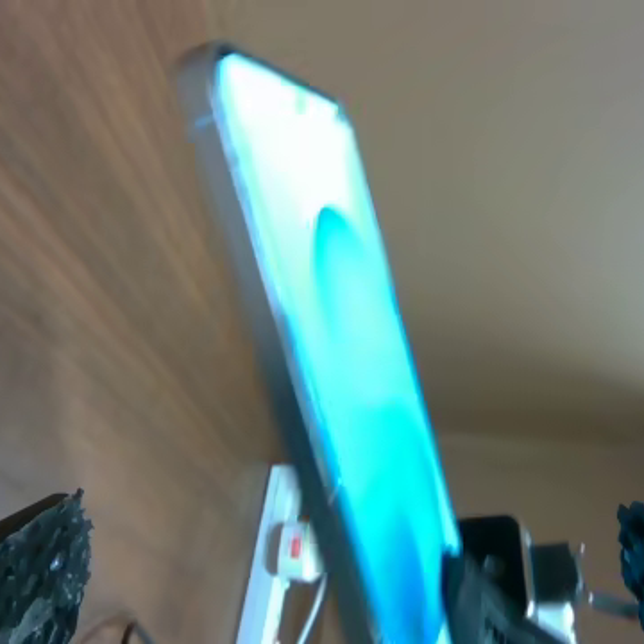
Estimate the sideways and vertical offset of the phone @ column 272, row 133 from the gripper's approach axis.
16 millimetres to the left / 58 millimetres up
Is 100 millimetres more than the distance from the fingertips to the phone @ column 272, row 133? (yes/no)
Yes
